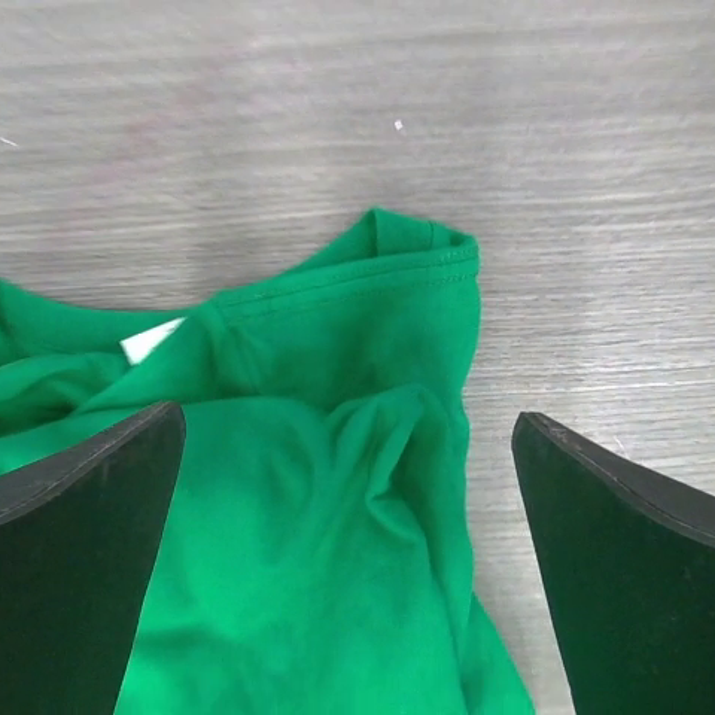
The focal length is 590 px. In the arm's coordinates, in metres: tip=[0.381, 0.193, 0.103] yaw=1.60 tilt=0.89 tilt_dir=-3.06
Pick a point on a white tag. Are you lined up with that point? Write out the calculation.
White tag: pixel (136, 346)
Spot straight below the gripper: (356, 411)
Error right in the picture ≈ -0.077 m
Error up in the picture ≈ 0.022 m
Picture right, in the arm's axes = (cos(yaw), sin(yaw)) = (cos(1.60), sin(1.60)) = (-0.029, 1.000)
Picture up, in the arm's axes = (-sin(yaw), cos(yaw)) = (-1.000, -0.029)
Move = error right × picture right + error up × picture up = -0.077 × (-0.029, 1.000) + 0.022 × (-1.000, -0.029) = (-0.020, -0.078) m
Target = tip + move = (0.381, 0.193) + (-0.020, -0.078) = (0.361, 0.115) m
Length of the move = √((-0.020)² + (-0.078)²) = 0.081 m
Lined up (within 0.02 m)? 0.081 ≥ 0.02, so no
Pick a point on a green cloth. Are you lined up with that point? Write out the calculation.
Green cloth: pixel (312, 589)
Spot straight below the gripper: (356, 411)
Error right in the picture ≈ -0.014 m
Error up in the picture ≈ -0.059 m
Picture right, in the arm's axes = (cos(yaw), sin(yaw)) = (cos(1.60), sin(1.60)) = (-0.029, 1.000)
Picture up, in the arm's axes = (-sin(yaw), cos(yaw)) = (-1.000, -0.029)
Move = error right × picture right + error up × picture up = -0.014 × (-0.029, 1.000) + (-0.059) × (-1.000, -0.029) = (0.059, -0.012) m
Target = tip + move = (0.381, 0.193) + (0.059, -0.012) = (0.440, 0.181) m
Length of the move = √(0.059² + (-0.012)²) = 0.060 m
Lined up (within 0.02 m)? 0.060 ≥ 0.02, so no
